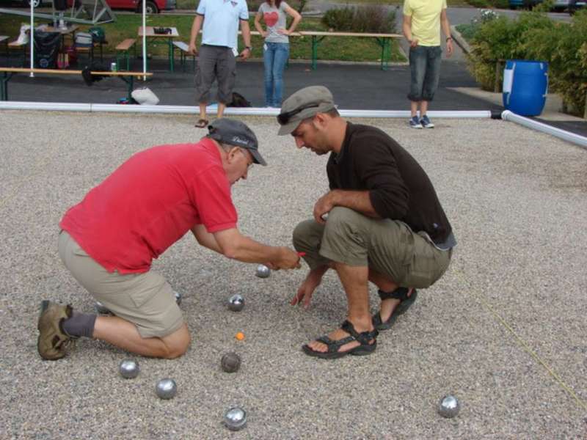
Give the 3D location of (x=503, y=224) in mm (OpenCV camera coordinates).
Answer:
(1714, 33, 6281)

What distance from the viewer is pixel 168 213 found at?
3.58 m

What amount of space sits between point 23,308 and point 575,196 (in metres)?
5.15

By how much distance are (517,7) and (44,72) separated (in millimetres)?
27787

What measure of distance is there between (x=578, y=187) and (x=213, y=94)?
22.2 ft

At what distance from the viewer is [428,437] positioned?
3232 millimetres

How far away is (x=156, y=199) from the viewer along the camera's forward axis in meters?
3.55

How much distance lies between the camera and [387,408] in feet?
11.3

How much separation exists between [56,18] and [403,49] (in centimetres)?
971

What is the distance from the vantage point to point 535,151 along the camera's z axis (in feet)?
30.0

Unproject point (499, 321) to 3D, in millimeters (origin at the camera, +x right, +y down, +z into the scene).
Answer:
(1174, 580, 4395)

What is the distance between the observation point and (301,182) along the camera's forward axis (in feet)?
24.2

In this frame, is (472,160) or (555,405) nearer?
(555,405)

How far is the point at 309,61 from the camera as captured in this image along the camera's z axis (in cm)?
1911

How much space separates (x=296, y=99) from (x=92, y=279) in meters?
1.30

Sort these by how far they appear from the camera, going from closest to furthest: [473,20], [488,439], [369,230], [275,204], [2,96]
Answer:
[488,439], [369,230], [275,204], [2,96], [473,20]

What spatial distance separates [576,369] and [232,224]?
6.12 feet

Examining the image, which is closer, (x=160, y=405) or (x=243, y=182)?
(x=160, y=405)

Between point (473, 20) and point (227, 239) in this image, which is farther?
point (473, 20)

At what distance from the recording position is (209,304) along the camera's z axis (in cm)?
452

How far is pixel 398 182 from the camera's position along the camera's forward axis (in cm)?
369

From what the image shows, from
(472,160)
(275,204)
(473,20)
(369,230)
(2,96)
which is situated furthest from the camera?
(473,20)

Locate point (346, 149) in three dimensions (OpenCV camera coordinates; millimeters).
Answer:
(263, -347, 3812)
